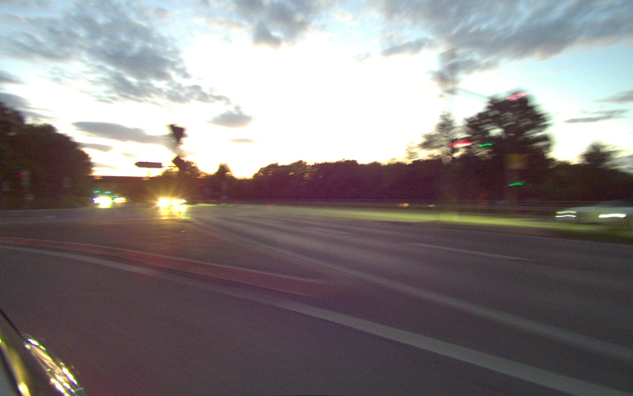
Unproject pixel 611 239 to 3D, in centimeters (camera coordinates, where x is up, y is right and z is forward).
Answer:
(-112, 815, 894)

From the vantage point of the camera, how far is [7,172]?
43.6 m

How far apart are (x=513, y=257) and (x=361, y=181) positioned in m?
49.1

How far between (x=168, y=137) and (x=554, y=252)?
893 cm

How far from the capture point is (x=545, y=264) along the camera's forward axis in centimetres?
625

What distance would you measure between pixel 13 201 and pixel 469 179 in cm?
5750

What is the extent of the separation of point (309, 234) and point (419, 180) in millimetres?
32153

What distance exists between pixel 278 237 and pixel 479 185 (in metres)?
28.9

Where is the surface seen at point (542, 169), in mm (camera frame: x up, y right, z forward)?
(2660, 23375, 33306)

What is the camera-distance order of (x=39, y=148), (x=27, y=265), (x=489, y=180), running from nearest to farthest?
(x=27, y=265) → (x=489, y=180) → (x=39, y=148)

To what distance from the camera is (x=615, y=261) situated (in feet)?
20.5

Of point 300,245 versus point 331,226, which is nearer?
point 300,245

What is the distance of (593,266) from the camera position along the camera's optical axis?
595cm

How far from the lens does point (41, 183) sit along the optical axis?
158ft

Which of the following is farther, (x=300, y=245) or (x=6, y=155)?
(x=6, y=155)

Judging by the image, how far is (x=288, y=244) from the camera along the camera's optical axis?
9.58m

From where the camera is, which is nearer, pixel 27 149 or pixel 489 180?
pixel 489 180

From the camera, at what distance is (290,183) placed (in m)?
67.8

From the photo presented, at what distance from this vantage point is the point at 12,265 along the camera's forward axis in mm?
7140

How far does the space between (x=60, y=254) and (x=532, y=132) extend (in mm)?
33535

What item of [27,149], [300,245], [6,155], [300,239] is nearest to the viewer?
[300,245]

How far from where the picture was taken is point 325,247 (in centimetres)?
897

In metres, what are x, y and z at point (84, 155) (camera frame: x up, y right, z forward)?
(7.89, -45.06, 65.26)
